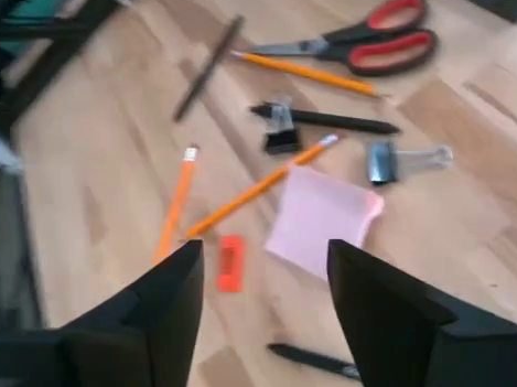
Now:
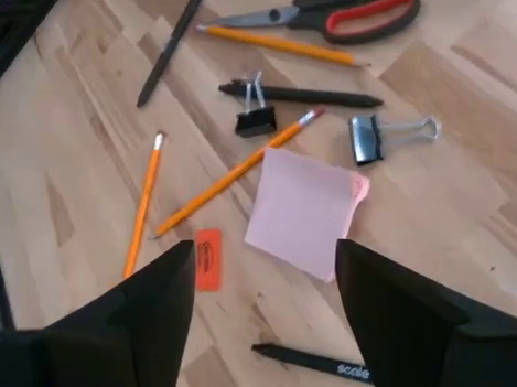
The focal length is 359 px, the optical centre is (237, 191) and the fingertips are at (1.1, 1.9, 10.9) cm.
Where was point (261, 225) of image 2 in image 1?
[282, 234]
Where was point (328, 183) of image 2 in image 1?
[344, 199]
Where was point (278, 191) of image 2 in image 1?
[299, 204]
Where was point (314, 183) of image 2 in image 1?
[333, 199]
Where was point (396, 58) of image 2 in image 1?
[414, 92]
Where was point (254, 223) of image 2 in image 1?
[275, 232]
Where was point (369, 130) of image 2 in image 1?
[386, 154]
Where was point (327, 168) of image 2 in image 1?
[345, 186]
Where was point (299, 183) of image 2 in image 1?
[319, 198]
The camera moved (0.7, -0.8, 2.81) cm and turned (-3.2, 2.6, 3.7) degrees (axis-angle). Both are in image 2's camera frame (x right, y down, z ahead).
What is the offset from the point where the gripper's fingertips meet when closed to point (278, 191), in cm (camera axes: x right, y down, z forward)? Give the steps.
Same point in image 1: (299, 204)
Lens distortion: small, but the shift is too small to rely on once the turn is undone
Depth ≈ 26.7 cm
Right of the camera = (x - centre x) * depth / focal length = (278 - 237) * 26.7 / 359 = 3.0 cm
Down from the camera = (y - centre y) * depth / focal length = (191 - 191) * 26.7 / 359 = 0.0 cm
From the fingertips = (right, down, depth) - fingertips = (3.0, 0.0, 26.7) - (1.1, 1.9, 10.9) = (1.9, -1.9, 15.8) cm
Would the fingertips close on that exact spot? no
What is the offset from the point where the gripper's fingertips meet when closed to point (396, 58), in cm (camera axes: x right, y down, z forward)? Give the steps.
Same point in image 1: (414, 92)
Lens distortion: small
Corrected for the turn = (414, 92) rotated by (3.2, -2.6, -3.7) degrees = (390, 62)
Shift in x = 390 - 396 = -6 px, too small to triangulate
Depth ≈ 25.4 cm
Right of the camera ≈ 11.4 cm
Down from the camera ≈ -9.5 cm
From the fingertips = (right, down, depth) - fingertips = (11.4, -9.5, 25.4) - (1.1, 1.9, 10.9) = (10.3, -11.4, 14.5) cm
Would the fingertips close on that exact spot? no
